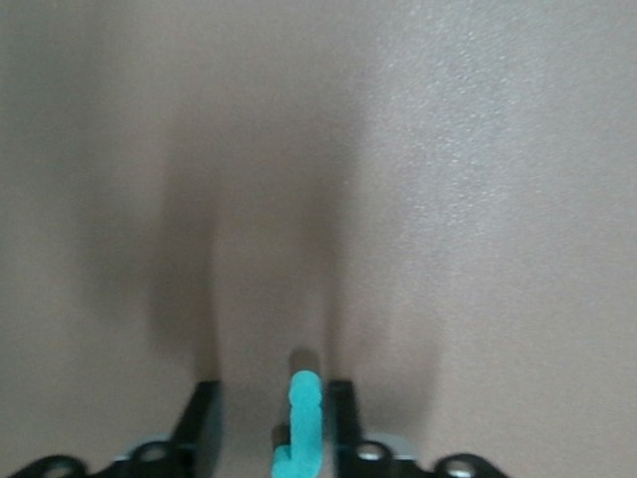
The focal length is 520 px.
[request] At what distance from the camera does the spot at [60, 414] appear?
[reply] Close to 6.1 inches.
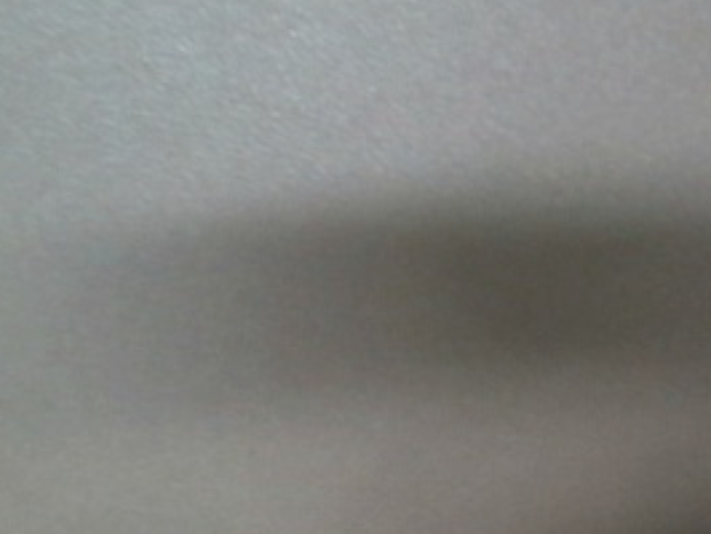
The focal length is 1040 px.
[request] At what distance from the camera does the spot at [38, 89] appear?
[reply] Close to 6.3 inches.
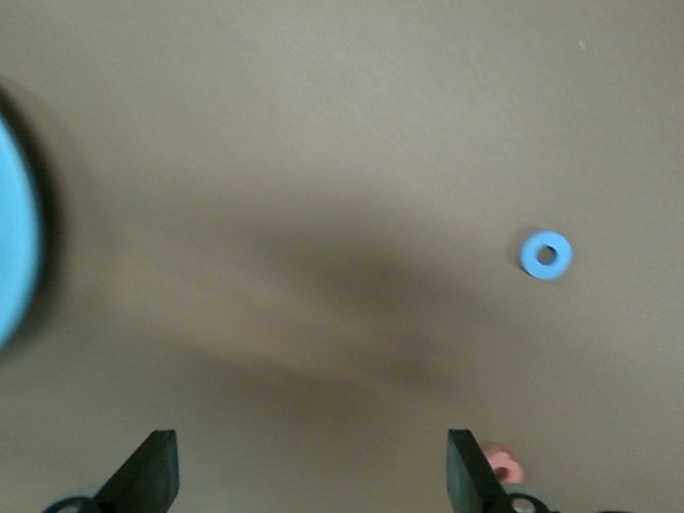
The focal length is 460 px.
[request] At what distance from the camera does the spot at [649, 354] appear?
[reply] Close to 9.8 inches.
